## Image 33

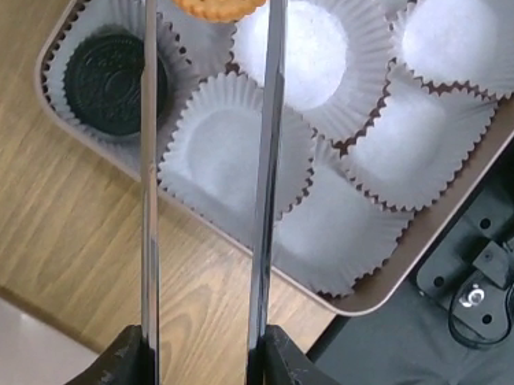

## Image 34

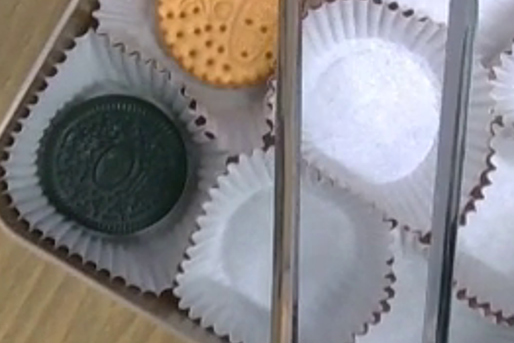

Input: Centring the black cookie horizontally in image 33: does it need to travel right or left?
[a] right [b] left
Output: [a] right
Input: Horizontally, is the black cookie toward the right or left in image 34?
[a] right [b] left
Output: [b] left
